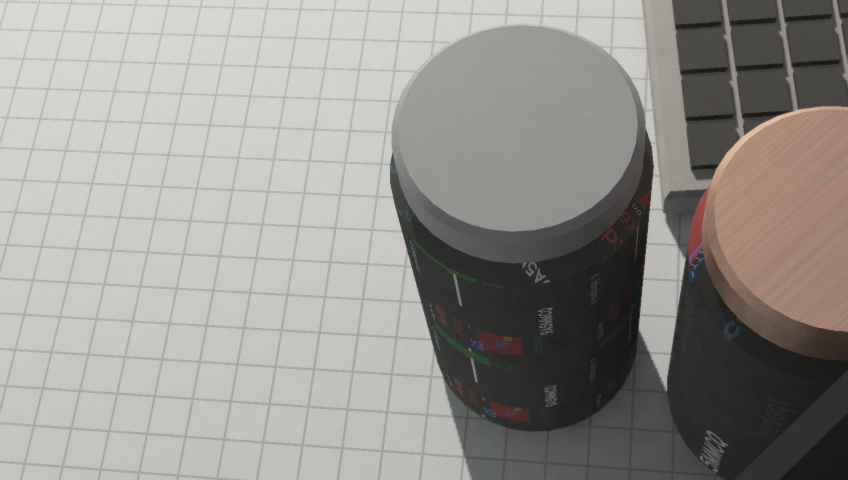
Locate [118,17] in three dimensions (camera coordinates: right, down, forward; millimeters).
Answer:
(-119, -86, 525)

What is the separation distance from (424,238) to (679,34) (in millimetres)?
182

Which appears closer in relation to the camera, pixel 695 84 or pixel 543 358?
pixel 543 358

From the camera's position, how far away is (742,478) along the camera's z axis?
0.199 m

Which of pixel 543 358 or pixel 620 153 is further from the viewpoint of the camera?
pixel 543 358

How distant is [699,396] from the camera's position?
0.378 meters

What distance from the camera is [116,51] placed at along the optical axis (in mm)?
518

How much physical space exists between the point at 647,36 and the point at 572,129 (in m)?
0.175

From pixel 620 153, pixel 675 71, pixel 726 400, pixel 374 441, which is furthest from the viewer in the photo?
pixel 675 71

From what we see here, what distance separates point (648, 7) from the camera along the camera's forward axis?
0.485m

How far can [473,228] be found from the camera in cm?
31.3

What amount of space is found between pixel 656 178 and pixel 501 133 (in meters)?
0.159

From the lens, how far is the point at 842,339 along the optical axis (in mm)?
306

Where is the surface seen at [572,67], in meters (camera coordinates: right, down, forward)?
(0.036, -0.042, 0.329)

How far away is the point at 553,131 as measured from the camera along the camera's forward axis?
1.055 ft

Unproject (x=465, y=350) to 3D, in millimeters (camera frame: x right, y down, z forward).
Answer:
(12, 31, 380)

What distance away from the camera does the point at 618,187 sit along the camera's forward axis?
31.4cm

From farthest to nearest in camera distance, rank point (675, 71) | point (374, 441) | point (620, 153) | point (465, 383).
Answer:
point (675, 71) → point (374, 441) → point (465, 383) → point (620, 153)

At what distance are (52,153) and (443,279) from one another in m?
0.218

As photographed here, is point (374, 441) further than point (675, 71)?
No

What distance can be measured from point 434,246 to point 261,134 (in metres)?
0.179

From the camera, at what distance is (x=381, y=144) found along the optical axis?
1.599 feet

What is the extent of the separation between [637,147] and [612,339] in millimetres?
81
